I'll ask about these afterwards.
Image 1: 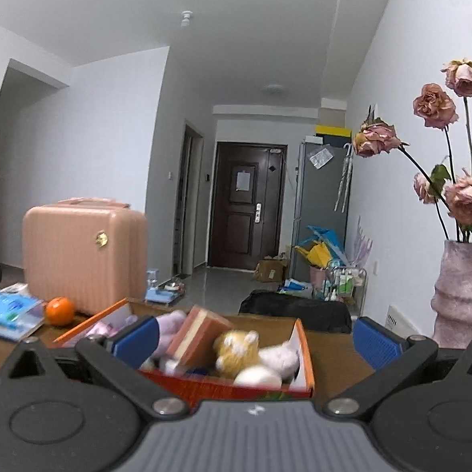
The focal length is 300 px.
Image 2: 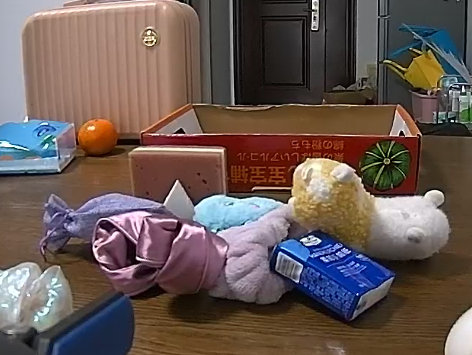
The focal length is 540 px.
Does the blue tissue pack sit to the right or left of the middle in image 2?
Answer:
Right.
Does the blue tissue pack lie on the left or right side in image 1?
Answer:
Left.
